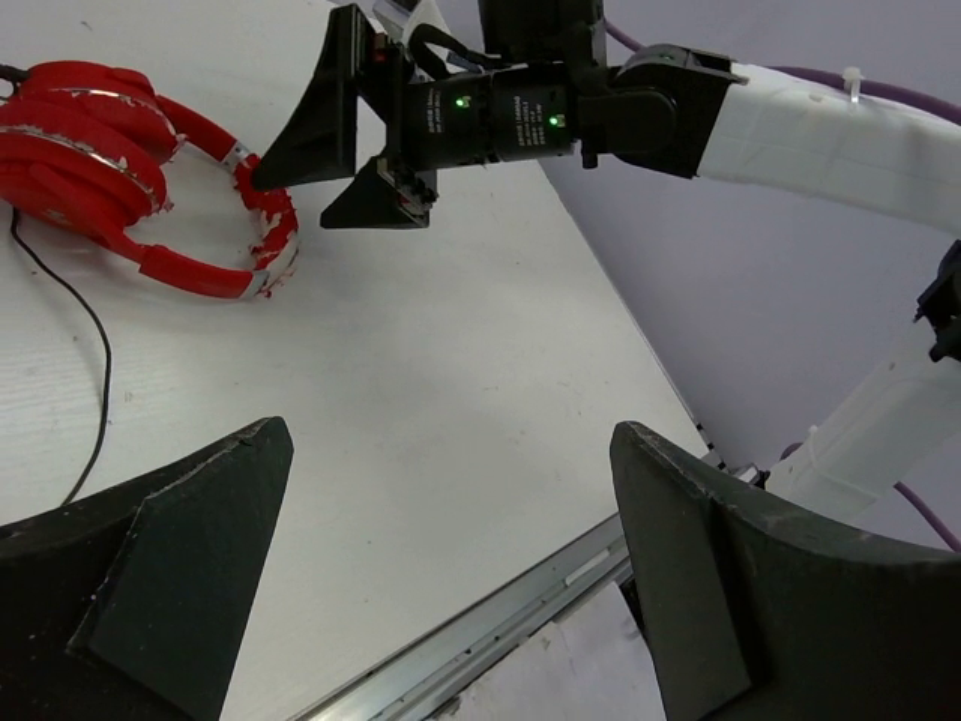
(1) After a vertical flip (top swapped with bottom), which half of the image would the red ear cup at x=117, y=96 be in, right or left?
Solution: left
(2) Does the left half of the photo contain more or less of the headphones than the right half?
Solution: more
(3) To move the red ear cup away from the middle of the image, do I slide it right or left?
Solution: left
